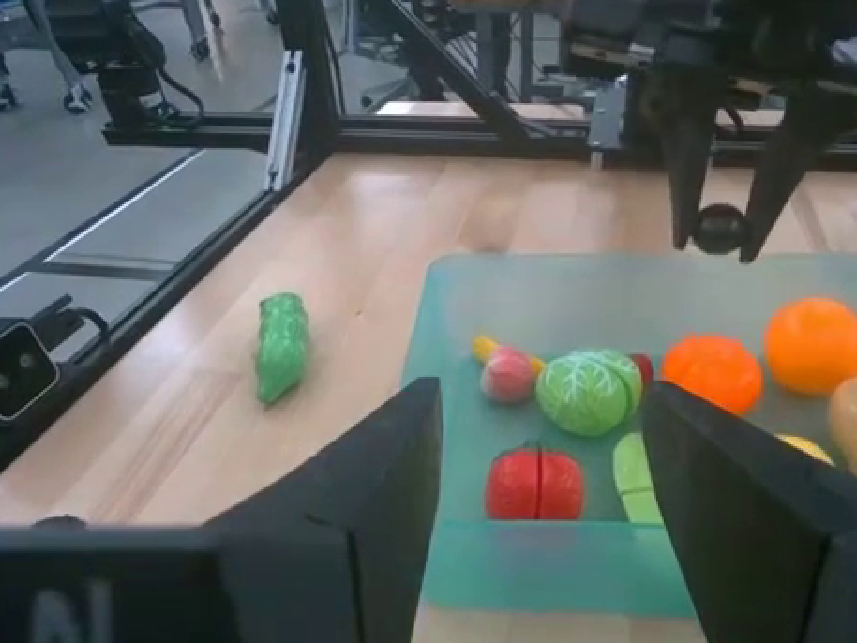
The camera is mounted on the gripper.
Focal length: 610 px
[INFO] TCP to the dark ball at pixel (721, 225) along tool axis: 0.18 m
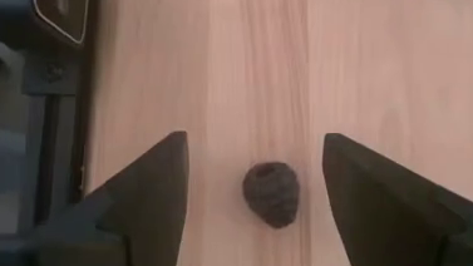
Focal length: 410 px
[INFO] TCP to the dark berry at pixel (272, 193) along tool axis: 0.04 m
